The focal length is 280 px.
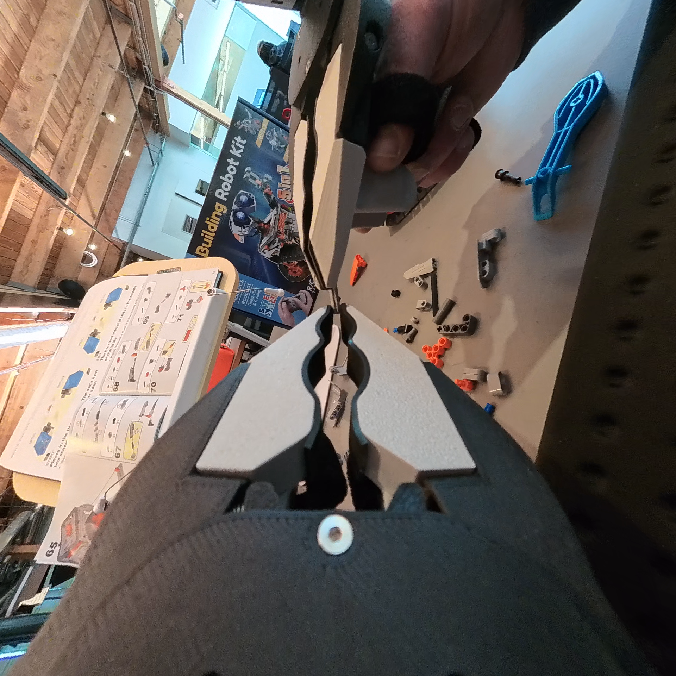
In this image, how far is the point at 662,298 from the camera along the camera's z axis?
120 mm

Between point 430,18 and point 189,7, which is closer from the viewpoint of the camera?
point 430,18

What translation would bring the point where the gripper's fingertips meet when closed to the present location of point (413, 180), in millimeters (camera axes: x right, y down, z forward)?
(42, -71, 5)

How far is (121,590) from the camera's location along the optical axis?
0.141 ft

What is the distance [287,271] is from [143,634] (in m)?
0.501

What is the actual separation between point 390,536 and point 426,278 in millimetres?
266

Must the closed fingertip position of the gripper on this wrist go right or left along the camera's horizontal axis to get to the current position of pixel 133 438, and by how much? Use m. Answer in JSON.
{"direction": "left", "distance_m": 0.218}

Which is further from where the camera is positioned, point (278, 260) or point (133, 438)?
point (278, 260)

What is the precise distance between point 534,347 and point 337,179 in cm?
15.4

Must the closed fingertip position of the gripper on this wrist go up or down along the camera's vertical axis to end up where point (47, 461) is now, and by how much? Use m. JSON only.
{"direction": "down", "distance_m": 0.162}

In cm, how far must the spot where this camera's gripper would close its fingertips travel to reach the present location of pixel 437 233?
19.6

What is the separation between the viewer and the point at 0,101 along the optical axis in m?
3.095

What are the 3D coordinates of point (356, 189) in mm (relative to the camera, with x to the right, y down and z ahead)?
(9, -68, 131)

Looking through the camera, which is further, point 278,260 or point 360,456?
point 278,260

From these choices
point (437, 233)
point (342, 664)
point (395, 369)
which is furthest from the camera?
point (437, 233)

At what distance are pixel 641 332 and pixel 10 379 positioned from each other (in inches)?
259.68

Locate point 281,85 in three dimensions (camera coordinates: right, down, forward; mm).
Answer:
(-597, -2674, 2998)

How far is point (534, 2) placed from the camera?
14.2cm

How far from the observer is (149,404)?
0.319 m

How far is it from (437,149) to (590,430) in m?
0.165

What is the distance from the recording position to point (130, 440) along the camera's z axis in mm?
303

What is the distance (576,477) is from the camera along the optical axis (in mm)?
126

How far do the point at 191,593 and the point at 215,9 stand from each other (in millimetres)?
7924

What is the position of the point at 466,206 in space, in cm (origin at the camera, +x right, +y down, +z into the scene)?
(12.1, -12.4, 26.6)

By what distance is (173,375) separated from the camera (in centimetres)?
33.1

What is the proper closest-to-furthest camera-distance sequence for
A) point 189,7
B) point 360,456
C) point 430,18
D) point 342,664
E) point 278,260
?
point 342,664
point 360,456
point 430,18
point 278,260
point 189,7

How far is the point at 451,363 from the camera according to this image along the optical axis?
22.8 centimetres
